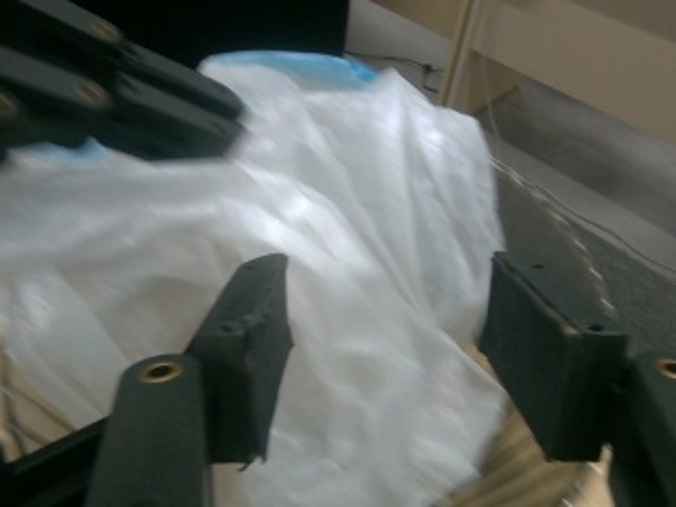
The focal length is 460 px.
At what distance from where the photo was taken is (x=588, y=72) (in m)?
1.30

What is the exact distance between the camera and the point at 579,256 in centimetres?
138.1

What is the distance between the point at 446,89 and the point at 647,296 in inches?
36.53

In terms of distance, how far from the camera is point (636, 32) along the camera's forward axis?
1162 mm

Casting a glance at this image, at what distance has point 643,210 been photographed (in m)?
1.55

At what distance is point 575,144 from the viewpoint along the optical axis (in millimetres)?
1766

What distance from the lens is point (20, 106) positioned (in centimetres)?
11.1

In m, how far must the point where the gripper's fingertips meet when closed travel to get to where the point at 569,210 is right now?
1.61

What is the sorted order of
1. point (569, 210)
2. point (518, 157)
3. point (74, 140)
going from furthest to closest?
point (518, 157) → point (569, 210) → point (74, 140)

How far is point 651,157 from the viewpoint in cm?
175.6

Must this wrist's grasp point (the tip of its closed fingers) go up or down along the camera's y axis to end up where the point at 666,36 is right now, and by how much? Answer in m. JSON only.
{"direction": "up", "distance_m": 0.546}

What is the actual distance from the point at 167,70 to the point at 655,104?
1.45 metres

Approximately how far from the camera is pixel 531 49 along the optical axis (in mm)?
1375

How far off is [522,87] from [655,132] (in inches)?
33.68

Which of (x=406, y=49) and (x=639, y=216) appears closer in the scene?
(x=639, y=216)

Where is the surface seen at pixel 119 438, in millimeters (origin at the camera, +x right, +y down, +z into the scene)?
(-25, 22, 54)

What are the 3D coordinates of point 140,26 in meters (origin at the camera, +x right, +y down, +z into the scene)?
(-0.478, -0.550, 1.113)

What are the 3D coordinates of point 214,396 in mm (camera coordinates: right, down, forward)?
(-19, 21, 69)

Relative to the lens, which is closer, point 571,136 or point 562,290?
point 562,290

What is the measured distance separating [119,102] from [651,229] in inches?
68.92

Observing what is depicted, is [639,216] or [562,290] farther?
[639,216]

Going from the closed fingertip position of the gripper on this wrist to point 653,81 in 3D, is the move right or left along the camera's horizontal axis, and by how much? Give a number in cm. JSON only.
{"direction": "right", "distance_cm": 82.3}

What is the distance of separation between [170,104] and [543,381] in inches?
4.89

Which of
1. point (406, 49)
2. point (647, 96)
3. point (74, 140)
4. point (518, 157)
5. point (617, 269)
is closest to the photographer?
point (74, 140)

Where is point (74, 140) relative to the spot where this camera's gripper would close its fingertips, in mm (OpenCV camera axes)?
(-82, -37, 12)

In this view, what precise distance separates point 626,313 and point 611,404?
141.7cm

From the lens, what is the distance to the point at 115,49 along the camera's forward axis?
0.14 m
